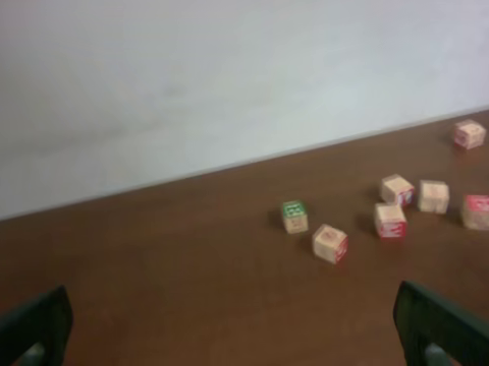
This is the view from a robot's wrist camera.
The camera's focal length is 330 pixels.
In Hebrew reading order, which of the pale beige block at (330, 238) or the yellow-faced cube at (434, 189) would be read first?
the yellow-faced cube

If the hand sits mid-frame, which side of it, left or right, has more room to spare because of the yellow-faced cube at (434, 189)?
left

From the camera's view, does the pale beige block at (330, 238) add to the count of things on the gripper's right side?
yes

